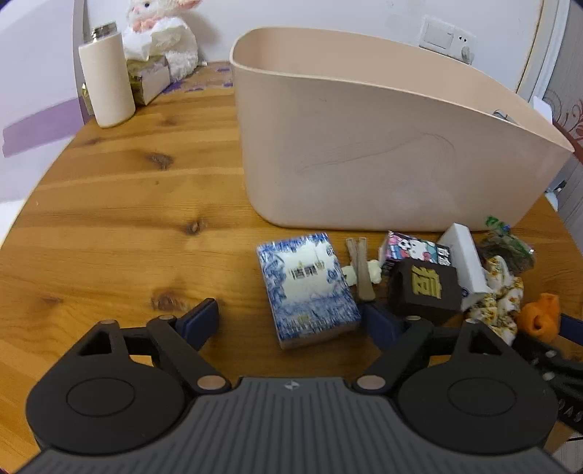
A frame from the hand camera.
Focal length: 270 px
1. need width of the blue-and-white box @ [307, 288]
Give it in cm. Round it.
My estimate is 5cm.
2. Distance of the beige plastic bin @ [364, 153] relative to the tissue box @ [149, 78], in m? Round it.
It's about 0.40m.
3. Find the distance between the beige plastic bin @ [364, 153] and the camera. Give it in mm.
Close to 141mm.
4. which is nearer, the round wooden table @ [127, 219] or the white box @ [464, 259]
Pretty sure it's the white box.
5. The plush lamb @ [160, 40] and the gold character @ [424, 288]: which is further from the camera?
I think the plush lamb.
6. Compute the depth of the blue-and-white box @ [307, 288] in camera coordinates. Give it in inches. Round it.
I'd estimate 6in.
